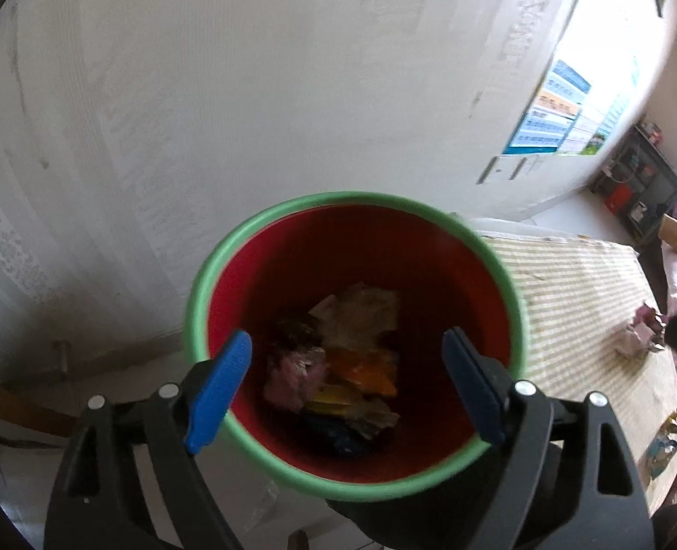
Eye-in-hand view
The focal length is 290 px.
Prompt: How much distance lies between the woven striped mat at (571,289) and the round red bin at (497,289), point to point?
Response: Approximately 17.3 cm

Prompt: Between the point at (368,83) and the point at (465,140), what's the distance?
Response: Approximately 27.2 cm

Prompt: If I'm looking through this camera, how far away is the woven striped mat at (571,289)?
Response: Approximately 27.8 cm

Prompt: Quick one: depth of the round red bin at (497,289)?
Response: Approximately 22.0 cm

